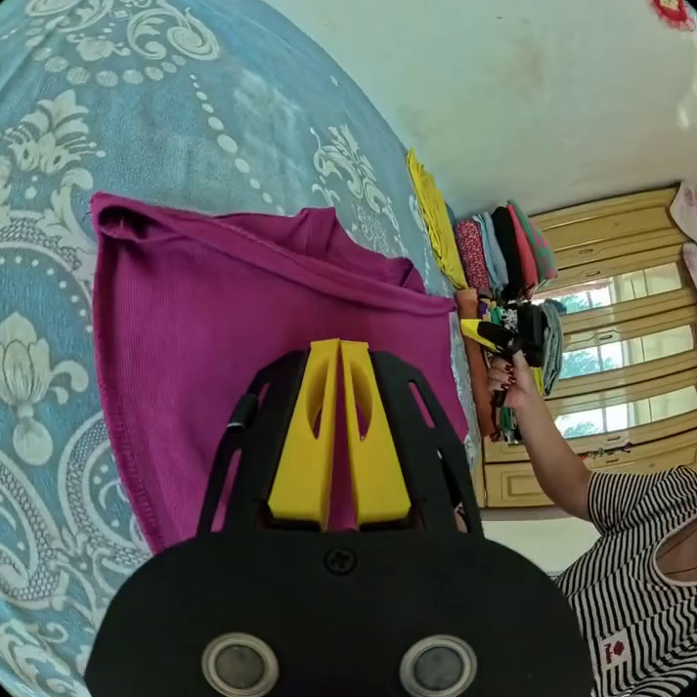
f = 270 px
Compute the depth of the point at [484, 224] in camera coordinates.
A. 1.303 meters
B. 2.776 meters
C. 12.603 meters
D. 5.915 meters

A.

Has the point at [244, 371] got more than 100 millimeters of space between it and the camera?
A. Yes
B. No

A.

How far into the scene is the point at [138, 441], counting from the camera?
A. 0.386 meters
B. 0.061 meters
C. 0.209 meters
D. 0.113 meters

D.

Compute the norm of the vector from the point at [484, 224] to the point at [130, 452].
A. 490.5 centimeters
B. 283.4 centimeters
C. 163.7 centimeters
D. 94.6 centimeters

C.

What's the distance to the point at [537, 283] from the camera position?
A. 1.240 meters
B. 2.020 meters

A.

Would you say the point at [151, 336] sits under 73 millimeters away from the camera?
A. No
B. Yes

A.

